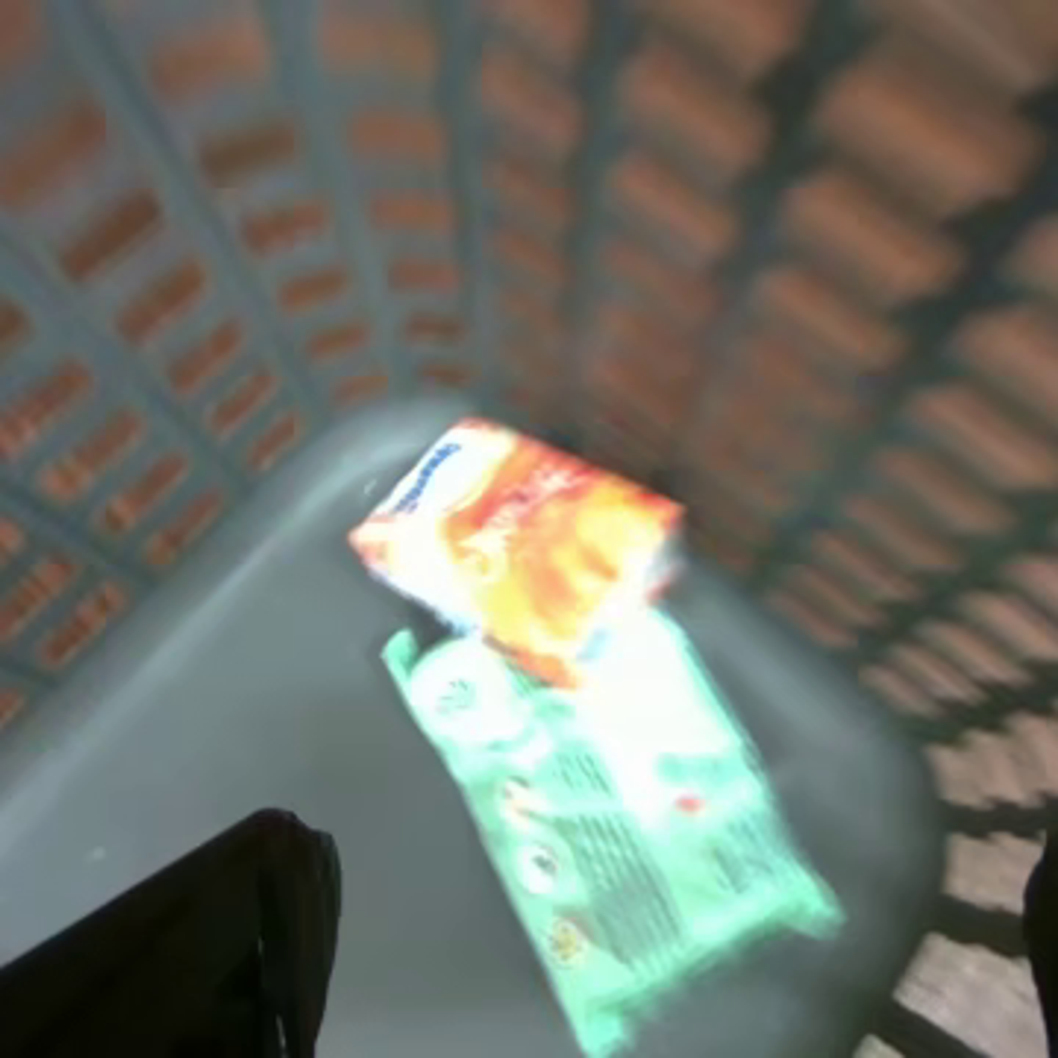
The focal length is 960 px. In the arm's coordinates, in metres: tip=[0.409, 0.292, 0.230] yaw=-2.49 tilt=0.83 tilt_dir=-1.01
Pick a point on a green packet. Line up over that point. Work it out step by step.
Green packet: at (653, 871)
Where the gripper would land: (602, 885)
Error right in the image ~ 0.013 m
Error up in the image ~ 0.004 m
Image right, in the arm's axes = (cos(yaw), sin(yaw)) = (cos(-2.49), sin(-2.49)) = (-0.795, -0.606)
Image up, in the arm's axes = (-sin(yaw), cos(yaw)) = (0.606, -0.795)
Move = error right * image right + error up * image up = 0.013 * (-0.795, -0.606) + 0.004 * (0.606, -0.795) = (-0.008, -0.011) m
Goal = tip + move = (0.409, 0.292) + (-0.008, -0.011) = (0.401, 0.281) m
Distance to move = sqrt((-0.008)**2 + (-0.011)**2) = 0.014 m
Already lined up (within 0.02 m)? 0.014 < 0.02, so yes
